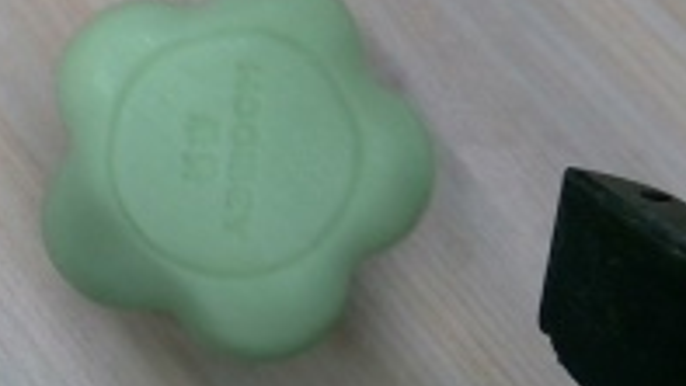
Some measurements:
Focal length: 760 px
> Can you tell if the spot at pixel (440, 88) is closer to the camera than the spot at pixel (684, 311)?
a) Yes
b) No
b) No
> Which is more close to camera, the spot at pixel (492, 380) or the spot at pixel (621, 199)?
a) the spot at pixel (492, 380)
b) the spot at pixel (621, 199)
b) the spot at pixel (621, 199)
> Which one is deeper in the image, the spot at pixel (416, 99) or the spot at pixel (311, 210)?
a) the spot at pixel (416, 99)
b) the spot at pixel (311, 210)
a) the spot at pixel (416, 99)
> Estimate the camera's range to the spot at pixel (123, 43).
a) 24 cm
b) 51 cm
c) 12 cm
c) 12 cm
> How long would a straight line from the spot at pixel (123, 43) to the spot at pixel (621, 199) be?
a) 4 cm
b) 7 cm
b) 7 cm
